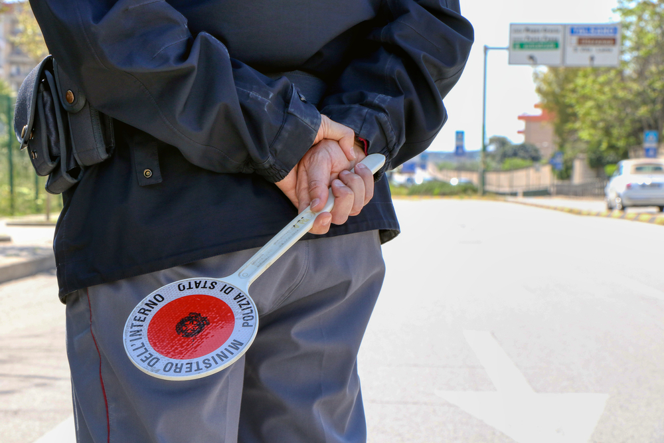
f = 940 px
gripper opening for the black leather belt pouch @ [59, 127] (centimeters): 10
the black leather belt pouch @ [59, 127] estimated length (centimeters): 15
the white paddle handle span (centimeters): 22
